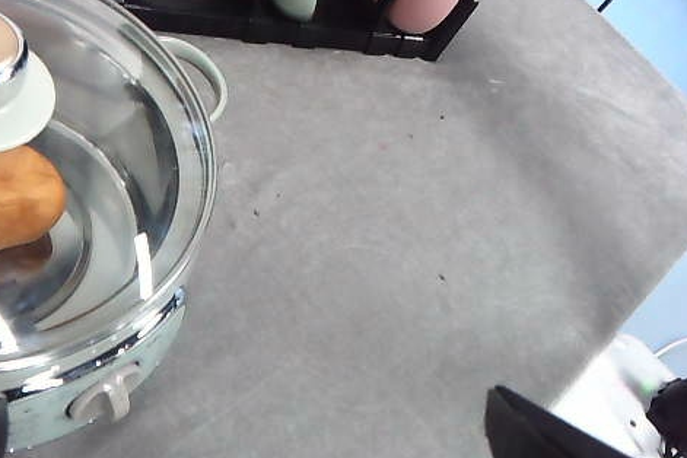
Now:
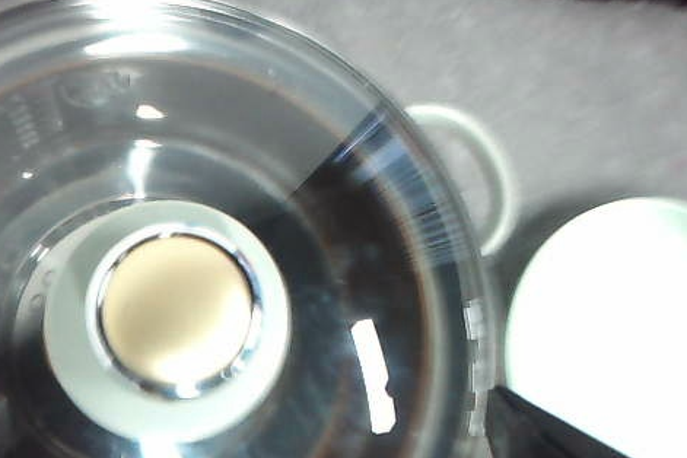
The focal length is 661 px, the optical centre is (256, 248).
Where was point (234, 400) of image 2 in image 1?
[17, 127]
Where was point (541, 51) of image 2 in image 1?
[272, 77]
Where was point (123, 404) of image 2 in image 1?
out of view
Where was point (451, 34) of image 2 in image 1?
hidden
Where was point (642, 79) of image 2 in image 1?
[346, 94]
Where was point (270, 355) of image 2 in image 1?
[42, 104]
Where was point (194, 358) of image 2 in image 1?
out of view
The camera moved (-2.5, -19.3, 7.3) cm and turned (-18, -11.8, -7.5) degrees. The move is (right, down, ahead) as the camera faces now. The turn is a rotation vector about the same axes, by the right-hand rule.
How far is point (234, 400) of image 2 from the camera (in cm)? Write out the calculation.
Match in image 1: (17, 127)
Lens distortion: small
Without the rotation = (17, 127) rotated by (18, 11.8, 7.5) degrees = (177, -121)
Disparity in y = -121 - 400 = -521 px
Pixels from centre = -121 - 248 = -369 px
Depth = (focal length * move down - pixels from centre * move ahead) / disparity = (661 * (-19.3) - (-369) * 7.3) / (-521) = (-12757.3 - (-2693.7)) / (-521) = -10063.6 / (-521) = 19.3 cm
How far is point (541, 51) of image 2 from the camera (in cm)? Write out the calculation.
Match in image 1: (272, 77)
Lens distortion: small
Without the rotation = (272, 77) rotated by (18, 11.8, 7.5) degrees = (467, -169)
Disparity in y = -169 - 51 = -220 px
Pixels from centre = -169 - 248 = -417 px
Depth = (focal length * move down - pixels from centre * move ahead) / disparity = (661 * (-19.3) - (-417) * 7.3) / (-220) = (-12757.3 - (-3044.1)) / (-220) = -9713.2 / (-220) = 44.2 cm
